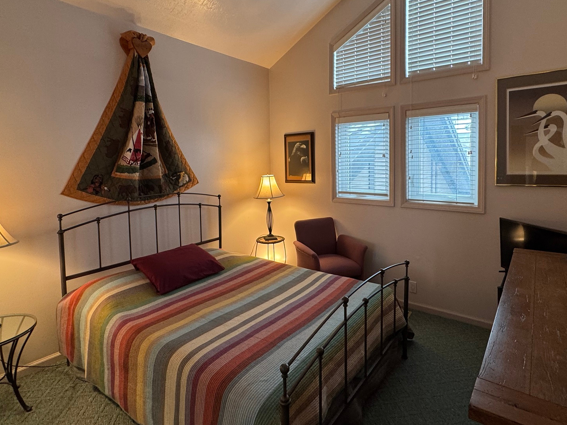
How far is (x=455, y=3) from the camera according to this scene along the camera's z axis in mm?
2744

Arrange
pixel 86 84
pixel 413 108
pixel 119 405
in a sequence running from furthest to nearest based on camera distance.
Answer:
1. pixel 413 108
2. pixel 86 84
3. pixel 119 405

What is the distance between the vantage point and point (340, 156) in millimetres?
3758

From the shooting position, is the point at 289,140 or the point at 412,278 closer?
the point at 412,278

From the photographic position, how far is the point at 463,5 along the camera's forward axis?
2709mm

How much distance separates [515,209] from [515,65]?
4.09 ft

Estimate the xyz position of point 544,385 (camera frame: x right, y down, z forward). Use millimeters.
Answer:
(833, 540, 1036)

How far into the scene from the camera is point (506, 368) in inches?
44.2

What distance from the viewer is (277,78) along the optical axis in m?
4.13

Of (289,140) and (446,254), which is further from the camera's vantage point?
(289,140)

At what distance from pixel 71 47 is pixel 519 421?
133 inches

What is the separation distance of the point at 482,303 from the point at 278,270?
193cm

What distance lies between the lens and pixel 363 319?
214 cm

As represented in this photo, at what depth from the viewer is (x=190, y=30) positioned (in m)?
3.12

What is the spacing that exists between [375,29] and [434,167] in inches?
64.9

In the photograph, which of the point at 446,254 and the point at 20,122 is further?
the point at 446,254

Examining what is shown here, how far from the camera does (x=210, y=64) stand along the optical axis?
3504 mm

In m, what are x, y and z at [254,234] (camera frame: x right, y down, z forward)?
(-0.37, 0.26, 4.36)

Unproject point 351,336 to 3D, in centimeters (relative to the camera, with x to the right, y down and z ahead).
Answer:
(41, 73, 200)

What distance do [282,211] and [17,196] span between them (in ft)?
8.95

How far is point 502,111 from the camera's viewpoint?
2.62 meters

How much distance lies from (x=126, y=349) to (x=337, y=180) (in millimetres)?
2644

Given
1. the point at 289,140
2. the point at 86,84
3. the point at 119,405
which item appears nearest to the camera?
the point at 119,405
